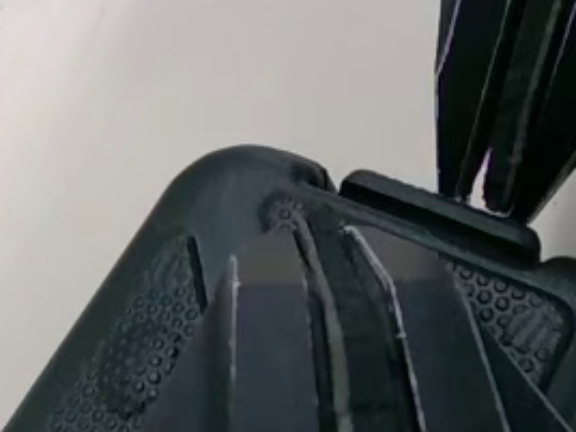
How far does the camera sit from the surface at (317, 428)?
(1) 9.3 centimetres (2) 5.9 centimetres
2
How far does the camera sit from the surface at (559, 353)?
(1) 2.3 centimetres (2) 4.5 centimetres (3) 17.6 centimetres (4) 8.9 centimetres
4
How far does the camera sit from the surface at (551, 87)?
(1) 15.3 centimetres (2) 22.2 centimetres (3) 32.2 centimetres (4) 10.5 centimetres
4
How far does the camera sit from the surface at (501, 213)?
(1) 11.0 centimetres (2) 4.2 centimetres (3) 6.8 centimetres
1
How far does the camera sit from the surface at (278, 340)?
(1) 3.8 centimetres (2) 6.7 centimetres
2
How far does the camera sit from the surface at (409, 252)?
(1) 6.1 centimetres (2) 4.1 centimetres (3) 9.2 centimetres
3
